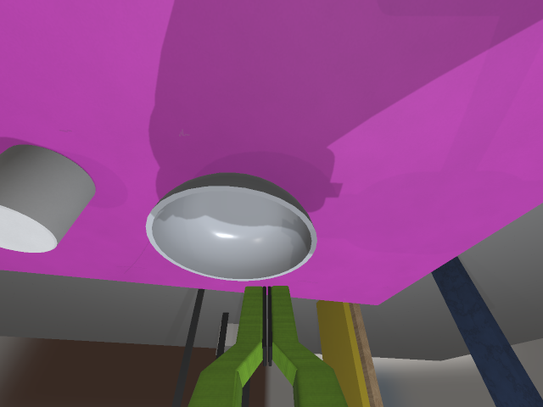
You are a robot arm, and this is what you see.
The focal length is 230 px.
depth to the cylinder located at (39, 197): 0.110 meters
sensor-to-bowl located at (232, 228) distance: 0.168 meters
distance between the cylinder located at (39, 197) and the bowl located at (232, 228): 0.102 meters
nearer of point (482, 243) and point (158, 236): Point (158, 236)
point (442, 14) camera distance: 0.081 meters
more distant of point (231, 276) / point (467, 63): Point (231, 276)
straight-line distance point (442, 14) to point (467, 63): 0.023 meters
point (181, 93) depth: 0.101 meters
